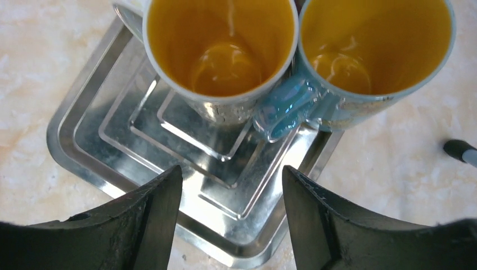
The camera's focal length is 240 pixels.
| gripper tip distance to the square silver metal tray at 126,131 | 15.3 centimeters. |
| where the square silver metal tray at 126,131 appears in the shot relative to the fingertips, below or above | Above. |
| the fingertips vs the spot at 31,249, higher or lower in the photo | Higher. |
